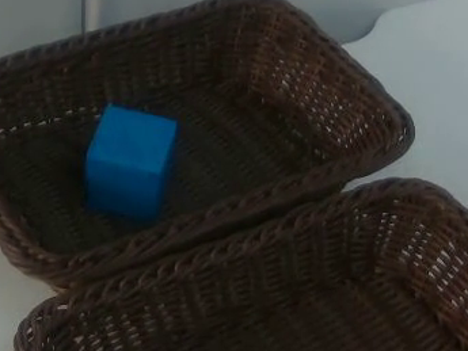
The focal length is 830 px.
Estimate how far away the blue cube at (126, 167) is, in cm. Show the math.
Physical span ≈ 6.8 cm
Edges: (116, 213), (140, 112)
Span in pixels = √((140 - 116)² + (213 - 112)²) = 104 px
Depth = focal length × physical span / span in pixels = 830 × 6.8 / 104 = 54.3 cm
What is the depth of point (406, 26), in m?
0.748
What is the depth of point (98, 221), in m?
0.563
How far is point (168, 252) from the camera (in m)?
0.489
